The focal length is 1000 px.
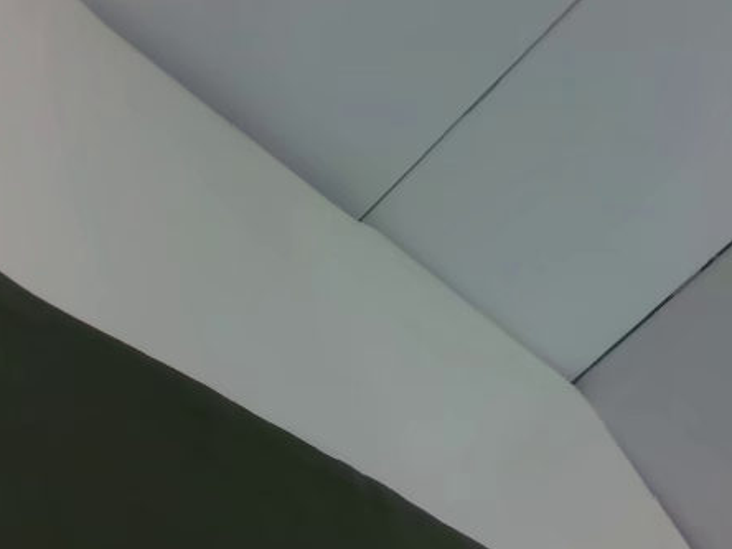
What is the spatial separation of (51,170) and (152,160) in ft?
0.473

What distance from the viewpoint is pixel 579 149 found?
41.95 inches

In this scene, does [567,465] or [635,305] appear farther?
[635,305]

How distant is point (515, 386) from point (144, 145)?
47.2cm

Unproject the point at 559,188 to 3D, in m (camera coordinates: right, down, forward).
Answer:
(0.207, -0.092, 1.085)

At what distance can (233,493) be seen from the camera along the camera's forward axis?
43.2cm

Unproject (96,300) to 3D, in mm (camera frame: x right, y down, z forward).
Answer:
(-127, 13, 472)

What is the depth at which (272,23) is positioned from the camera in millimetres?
915

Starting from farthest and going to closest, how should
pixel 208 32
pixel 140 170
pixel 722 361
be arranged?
pixel 722 361 → pixel 208 32 → pixel 140 170

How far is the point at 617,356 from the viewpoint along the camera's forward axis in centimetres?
121.6

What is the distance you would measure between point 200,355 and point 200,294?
0.068 meters

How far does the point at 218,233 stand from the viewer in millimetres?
673

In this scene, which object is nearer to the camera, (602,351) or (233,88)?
(233,88)

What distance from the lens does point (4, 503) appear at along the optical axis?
32.0cm

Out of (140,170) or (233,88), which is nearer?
(140,170)

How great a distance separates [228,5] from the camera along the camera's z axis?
0.896 meters

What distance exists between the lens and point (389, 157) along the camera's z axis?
1.016 m

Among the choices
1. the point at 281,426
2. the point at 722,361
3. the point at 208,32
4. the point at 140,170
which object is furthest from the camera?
the point at 722,361

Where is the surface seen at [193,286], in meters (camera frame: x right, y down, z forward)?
(-0.099, 0.007, 0.574)

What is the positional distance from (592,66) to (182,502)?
2.467 ft

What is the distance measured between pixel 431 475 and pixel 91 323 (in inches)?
10.66

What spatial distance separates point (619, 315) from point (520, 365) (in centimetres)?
17.7

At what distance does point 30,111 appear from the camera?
582mm
